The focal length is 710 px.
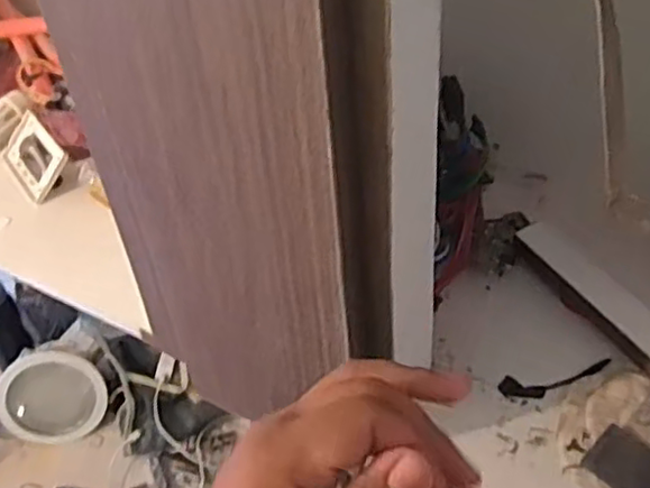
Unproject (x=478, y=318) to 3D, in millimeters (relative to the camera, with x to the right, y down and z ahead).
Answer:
(136, 65, 641)

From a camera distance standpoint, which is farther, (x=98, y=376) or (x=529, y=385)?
(x=98, y=376)

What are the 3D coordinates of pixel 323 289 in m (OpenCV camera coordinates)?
(-0.001, 0.027, 0.430)

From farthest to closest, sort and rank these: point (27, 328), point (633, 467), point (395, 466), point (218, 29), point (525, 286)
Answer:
point (27, 328) > point (525, 286) > point (633, 467) > point (218, 29) > point (395, 466)

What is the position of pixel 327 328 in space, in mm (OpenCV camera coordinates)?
(1, 53, 454)

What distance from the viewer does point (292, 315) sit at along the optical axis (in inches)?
18.28

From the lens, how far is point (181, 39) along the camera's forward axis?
13.70 inches

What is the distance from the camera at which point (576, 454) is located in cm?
54.0

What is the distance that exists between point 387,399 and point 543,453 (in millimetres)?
306

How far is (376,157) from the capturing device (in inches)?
14.22

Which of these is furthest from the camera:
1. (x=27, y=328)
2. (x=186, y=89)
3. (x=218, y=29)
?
(x=27, y=328)

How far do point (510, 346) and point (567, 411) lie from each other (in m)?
0.07

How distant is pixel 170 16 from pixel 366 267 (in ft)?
0.58

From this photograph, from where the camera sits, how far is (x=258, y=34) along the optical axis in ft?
1.05

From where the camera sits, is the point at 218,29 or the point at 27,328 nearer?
the point at 218,29

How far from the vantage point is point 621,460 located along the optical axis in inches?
20.98

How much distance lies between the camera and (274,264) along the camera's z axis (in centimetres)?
43.7

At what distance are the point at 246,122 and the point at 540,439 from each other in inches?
13.65

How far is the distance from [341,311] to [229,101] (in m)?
0.15

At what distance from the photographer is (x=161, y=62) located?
36.9 centimetres

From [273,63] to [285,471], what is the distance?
181mm

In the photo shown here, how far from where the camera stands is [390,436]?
0.925 feet

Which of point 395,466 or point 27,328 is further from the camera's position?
point 27,328
